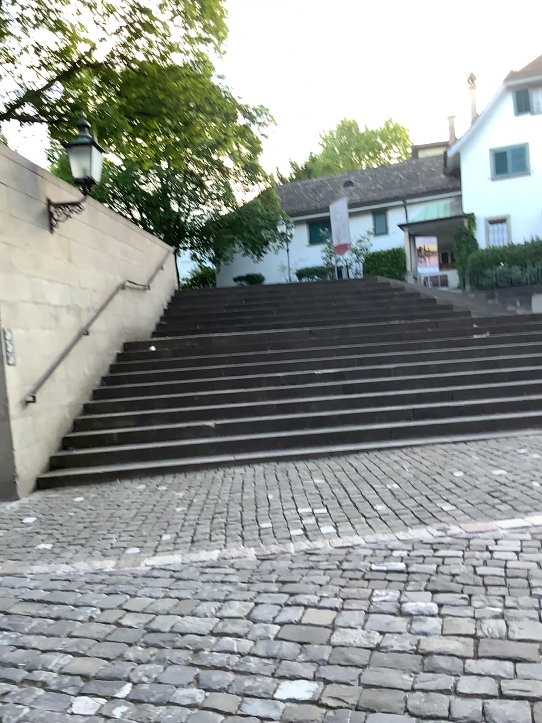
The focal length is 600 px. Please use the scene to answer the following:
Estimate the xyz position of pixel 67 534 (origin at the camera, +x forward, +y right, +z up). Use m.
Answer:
(4.38, -1.47, -1.31)

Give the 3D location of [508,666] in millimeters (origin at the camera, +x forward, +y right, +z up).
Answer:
(2248, 890, -1167)

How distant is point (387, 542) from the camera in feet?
12.1

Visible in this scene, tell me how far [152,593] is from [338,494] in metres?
1.95

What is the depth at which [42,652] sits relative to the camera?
2678mm

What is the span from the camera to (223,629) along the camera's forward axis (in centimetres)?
275

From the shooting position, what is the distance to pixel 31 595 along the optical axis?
3.32 meters

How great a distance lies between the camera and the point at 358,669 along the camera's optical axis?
2.33 m

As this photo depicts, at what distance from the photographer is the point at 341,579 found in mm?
3203

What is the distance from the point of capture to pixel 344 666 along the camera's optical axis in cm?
236

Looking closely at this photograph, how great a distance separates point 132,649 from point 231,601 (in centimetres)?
57

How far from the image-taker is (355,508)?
4.41 meters

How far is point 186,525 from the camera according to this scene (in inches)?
172

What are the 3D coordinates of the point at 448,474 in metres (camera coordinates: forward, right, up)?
(4.98, 1.48, -1.00)
